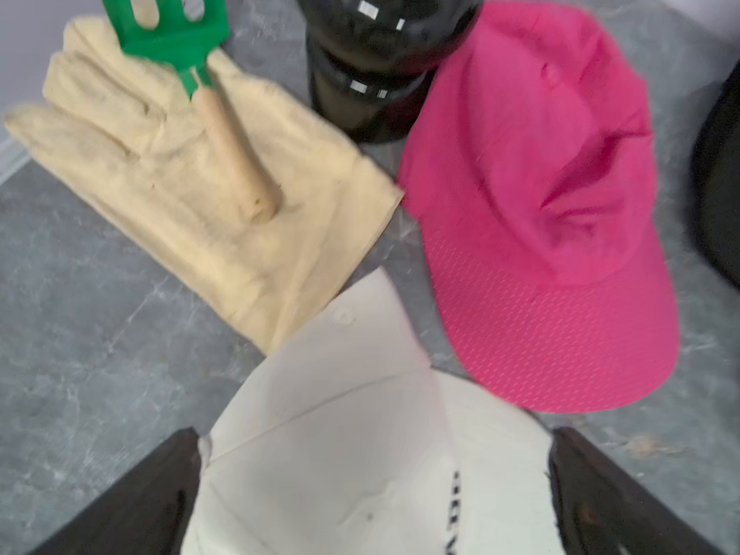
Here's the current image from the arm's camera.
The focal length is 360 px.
Question: Tell me which way, left or right, the TCP should go for the green toy rake. Tell me briefly.
Answer: Left, no doubt.

Question: Along the gripper's pointing direction, how far is the fingertip plane from the cream glove? Tell me briefly.
Answer: Still 165 mm.

Question: In which lateral direction, left or right, does the cream glove sit relative to the gripper? Tell me briefly.
Answer: Left, as far as I can tell.

